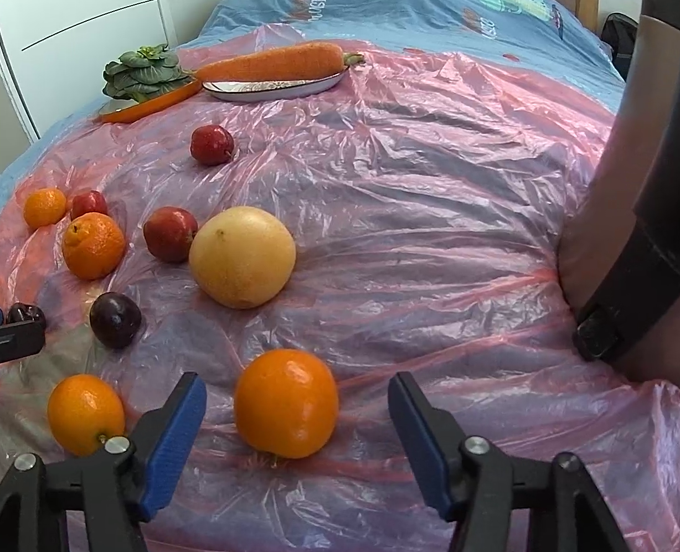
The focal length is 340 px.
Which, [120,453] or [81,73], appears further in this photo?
[81,73]

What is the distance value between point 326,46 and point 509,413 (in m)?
0.406

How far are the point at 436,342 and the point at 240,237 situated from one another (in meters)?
0.097

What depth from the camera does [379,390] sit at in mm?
125

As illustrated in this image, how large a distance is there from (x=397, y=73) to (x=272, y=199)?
0.959 ft

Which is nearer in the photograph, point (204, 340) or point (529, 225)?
point (204, 340)

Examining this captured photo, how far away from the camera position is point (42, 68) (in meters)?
0.562

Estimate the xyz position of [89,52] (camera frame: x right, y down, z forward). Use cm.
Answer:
(-78.0, -75.4, 70.5)

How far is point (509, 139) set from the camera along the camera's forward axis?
0.761 feet

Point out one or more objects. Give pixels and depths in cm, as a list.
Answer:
- smooth round orange (286, 401): 10.5 cm

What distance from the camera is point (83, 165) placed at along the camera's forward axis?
0.854 feet

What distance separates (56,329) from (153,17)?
4.552 feet

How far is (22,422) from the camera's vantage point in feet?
0.349

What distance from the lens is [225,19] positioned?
2.845ft

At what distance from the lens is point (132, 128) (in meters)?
0.308

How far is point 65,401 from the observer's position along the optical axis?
0.328 feet

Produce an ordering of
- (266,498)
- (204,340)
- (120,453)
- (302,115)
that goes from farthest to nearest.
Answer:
(302,115) → (204,340) → (266,498) → (120,453)

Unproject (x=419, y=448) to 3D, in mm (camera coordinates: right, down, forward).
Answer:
(23, 46, 83)
